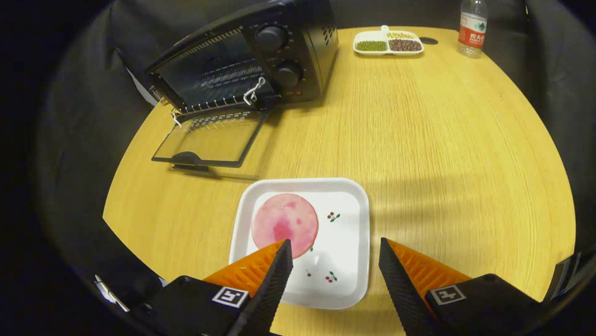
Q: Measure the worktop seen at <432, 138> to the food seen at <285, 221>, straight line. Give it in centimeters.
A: 21.2 centimeters
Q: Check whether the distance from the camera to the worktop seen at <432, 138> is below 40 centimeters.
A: yes
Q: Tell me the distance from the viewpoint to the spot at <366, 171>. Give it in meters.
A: 0.225 meters
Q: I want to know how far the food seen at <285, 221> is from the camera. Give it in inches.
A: 8.9 inches
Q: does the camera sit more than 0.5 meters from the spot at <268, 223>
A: no
